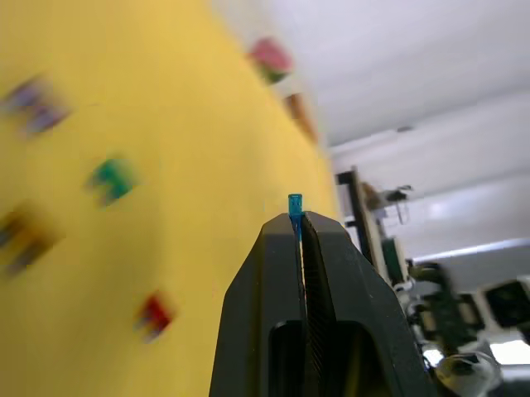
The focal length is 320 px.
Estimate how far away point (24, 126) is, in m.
0.12
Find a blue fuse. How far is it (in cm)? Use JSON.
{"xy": [295, 198], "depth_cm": 9.9}
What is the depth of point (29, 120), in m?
0.12
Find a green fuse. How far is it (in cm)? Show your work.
Location: (111, 175)
Endpoints: (101, 164), (123, 194)
Span in pixels = sqrt((123 - 101)**2 + (194 - 164)**2) = 37 px
Real span ~ 1.7 cm
Distance = focal length * real span / span in pixels = 320 * 1.7 / 37 = 14.7 cm
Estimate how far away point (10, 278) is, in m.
0.10
